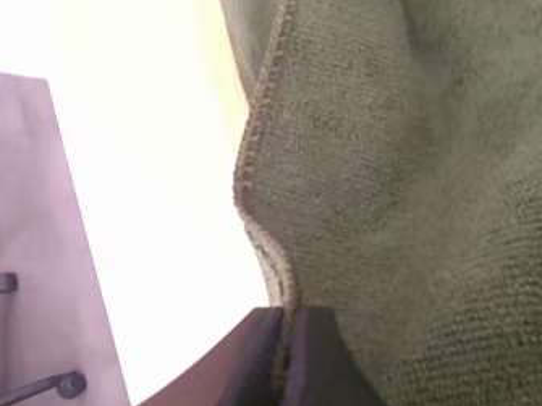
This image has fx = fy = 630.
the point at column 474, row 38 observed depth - 21 centimetres
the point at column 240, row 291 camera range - 32 centimetres
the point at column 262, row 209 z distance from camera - 18 centimetres
